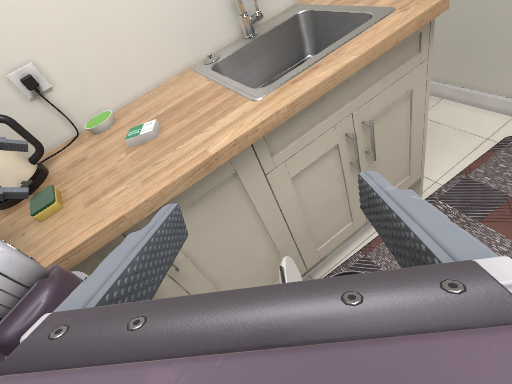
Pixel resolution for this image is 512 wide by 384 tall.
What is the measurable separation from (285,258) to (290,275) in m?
0.048

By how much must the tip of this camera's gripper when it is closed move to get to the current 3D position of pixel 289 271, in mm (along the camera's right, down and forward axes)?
(84, 210, 628)

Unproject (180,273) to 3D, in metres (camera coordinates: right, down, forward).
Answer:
(-0.224, 0.242, 0.878)

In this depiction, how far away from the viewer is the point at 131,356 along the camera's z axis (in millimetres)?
61

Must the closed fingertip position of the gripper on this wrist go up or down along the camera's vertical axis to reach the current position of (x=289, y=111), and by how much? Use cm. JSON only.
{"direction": "up", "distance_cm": 21.1}

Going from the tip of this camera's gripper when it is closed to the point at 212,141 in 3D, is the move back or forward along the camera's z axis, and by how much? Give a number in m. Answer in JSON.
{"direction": "forward", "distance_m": 0.544}

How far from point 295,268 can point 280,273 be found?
136 millimetres

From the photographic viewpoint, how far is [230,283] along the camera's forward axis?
3.401ft

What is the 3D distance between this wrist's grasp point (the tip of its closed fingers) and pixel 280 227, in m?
0.842

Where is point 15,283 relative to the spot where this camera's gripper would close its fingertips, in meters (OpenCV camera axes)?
(-0.309, 0.106, 0.185)

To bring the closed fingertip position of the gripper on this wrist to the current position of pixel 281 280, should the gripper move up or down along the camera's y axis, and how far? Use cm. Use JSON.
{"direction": "down", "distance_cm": 22.0}

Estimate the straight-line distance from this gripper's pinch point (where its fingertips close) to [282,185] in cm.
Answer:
73.9

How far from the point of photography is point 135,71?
3.552 feet

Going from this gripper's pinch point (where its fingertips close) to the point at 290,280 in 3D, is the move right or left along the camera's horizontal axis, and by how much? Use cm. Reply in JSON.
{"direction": "right", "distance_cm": 8.4}

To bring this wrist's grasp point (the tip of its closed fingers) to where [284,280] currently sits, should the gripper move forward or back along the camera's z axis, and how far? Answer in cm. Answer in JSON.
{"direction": "forward", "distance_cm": 55.7}

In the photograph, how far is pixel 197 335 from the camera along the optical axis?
0.063 m

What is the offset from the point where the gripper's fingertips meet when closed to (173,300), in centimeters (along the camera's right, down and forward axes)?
(-2.9, 1.9, -10.9)

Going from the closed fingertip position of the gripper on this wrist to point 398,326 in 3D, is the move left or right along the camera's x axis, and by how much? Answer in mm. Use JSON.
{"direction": "right", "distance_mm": 19}

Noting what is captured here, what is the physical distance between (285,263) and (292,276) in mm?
54

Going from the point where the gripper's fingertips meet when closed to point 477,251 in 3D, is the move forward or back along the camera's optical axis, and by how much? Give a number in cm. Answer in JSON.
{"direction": "back", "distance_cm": 9.8}
